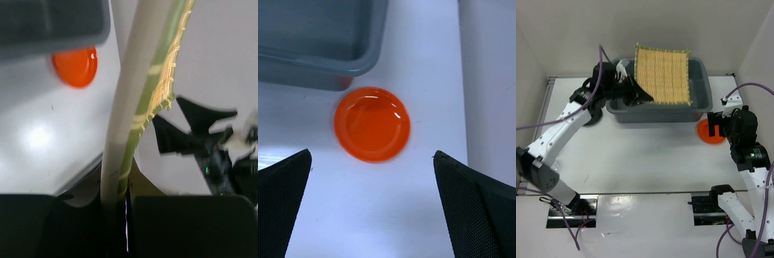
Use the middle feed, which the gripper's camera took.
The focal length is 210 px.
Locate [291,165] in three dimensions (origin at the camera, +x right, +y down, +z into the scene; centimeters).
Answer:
(-5.3, 2.0, 11.6)

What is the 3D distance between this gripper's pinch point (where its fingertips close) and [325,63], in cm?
18.2

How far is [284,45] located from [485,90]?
0.434 m

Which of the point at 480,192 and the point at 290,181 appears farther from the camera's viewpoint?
the point at 290,181

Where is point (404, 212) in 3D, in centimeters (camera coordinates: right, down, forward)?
(3.3, 15.7, 39.8)

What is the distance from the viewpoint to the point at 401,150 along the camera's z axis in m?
0.418

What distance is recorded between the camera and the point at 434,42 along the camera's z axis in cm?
50.9

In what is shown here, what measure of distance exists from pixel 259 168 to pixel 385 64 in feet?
1.053

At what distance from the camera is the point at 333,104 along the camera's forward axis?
412 mm

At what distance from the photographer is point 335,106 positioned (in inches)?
16.22

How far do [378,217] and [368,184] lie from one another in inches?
2.49

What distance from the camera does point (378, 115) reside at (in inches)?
16.79

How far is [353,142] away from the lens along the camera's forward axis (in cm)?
40.1

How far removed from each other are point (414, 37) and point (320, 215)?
0.429 meters

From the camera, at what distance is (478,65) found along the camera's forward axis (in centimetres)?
50.0

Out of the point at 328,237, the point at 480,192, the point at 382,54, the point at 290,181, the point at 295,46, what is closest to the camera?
the point at 480,192

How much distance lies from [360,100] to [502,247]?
1.230 ft

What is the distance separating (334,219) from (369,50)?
28.6 cm

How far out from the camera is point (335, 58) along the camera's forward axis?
42.4 cm

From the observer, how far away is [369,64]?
28.8 centimetres

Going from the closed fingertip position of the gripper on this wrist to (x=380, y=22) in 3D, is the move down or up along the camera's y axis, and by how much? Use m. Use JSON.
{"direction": "up", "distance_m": 0.175}

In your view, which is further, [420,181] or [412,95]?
[412,95]

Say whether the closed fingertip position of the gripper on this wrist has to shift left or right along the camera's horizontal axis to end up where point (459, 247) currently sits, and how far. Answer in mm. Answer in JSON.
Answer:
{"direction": "right", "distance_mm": 46}

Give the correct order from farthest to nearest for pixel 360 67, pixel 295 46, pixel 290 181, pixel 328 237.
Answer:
pixel 295 46, pixel 328 237, pixel 360 67, pixel 290 181

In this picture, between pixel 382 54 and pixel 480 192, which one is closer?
pixel 480 192

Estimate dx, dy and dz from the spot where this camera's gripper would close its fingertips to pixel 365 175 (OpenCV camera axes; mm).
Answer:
(-29, 69, 247)

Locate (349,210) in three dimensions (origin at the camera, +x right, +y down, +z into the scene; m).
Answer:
(-0.068, 0.145, 0.374)
